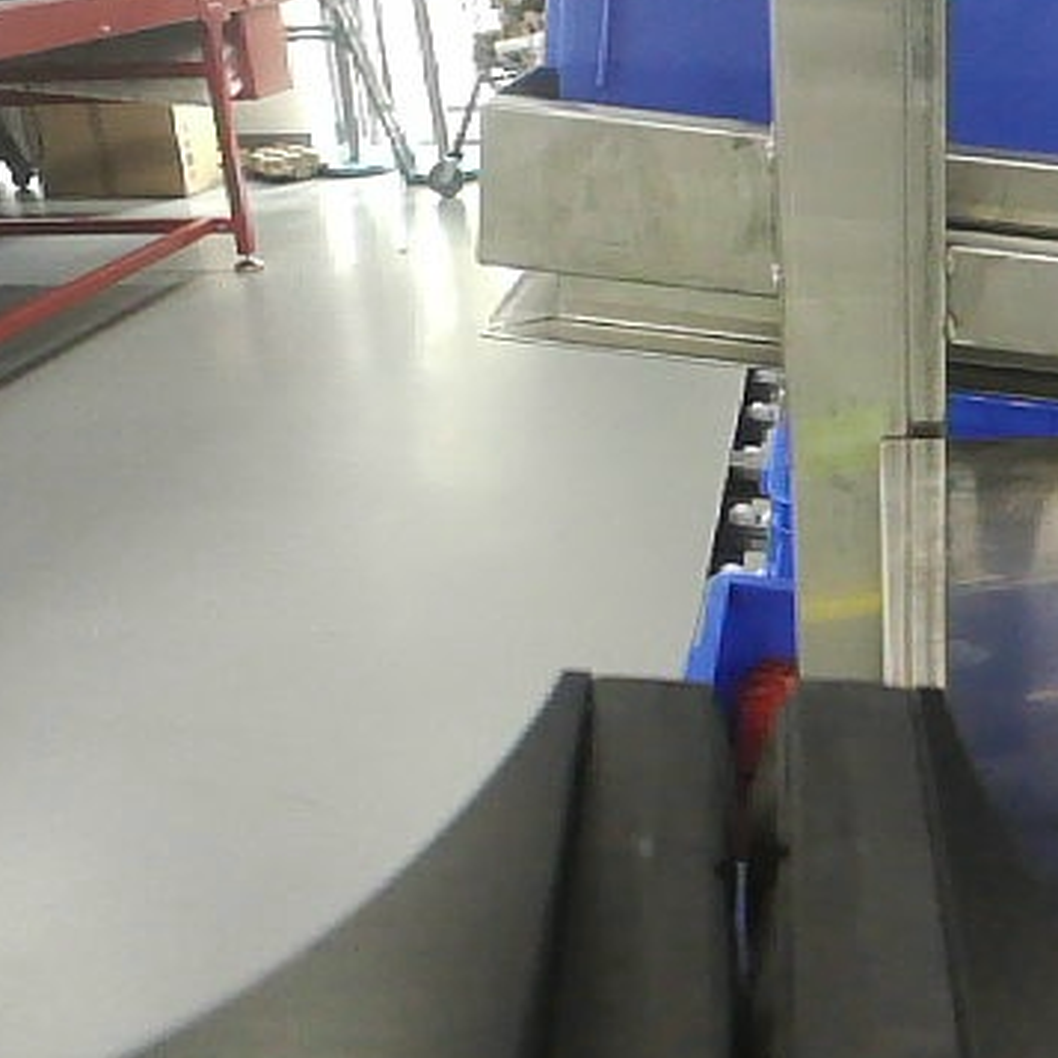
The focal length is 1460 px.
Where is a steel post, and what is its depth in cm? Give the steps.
Position in the image: (854, 200)
Endpoints: (780, 247), (943, 247)
Size in the image = 943 - 780 = 163 px
Real size ≈ 6.1 cm
Distance from the camera = focal length · real size / size in the image = 1460 · 6.1 / 163 = 54.6 cm
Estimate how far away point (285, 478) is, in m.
2.432
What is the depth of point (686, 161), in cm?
58.4
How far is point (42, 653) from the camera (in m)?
2.030
